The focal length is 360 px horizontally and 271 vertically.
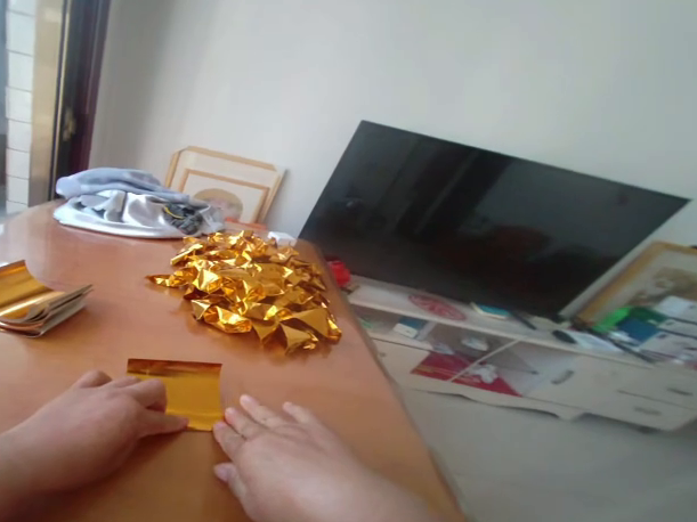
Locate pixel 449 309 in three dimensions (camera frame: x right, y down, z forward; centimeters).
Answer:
(39.8, 29.1, 184.5)

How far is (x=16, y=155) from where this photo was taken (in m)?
1.106

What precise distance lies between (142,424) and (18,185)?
5.123 feet

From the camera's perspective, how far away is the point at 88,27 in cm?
97.1

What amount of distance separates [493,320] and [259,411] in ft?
5.669

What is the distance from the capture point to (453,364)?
2.099 m

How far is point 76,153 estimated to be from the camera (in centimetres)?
112.8

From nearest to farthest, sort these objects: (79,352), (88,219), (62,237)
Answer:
(79,352), (88,219), (62,237)

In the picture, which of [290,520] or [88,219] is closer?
[290,520]

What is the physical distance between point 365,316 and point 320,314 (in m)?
1.090

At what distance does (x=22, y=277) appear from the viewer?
1.270 feet

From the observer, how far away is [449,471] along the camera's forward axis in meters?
2.107

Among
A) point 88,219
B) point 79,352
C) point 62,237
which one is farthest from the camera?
point 62,237

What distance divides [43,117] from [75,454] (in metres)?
1.476

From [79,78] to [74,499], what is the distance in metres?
1.498

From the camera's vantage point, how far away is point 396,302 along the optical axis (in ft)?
5.587

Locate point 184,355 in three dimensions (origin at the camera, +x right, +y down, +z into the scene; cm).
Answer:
(-20.8, 16.5, 43.2)

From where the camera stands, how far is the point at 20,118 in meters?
1.049

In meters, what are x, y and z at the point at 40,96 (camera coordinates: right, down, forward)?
(-1.015, -0.761, 1.011)

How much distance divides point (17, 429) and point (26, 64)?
1.513 m

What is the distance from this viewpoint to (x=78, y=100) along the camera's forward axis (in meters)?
1.061

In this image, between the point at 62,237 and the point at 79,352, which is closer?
the point at 79,352
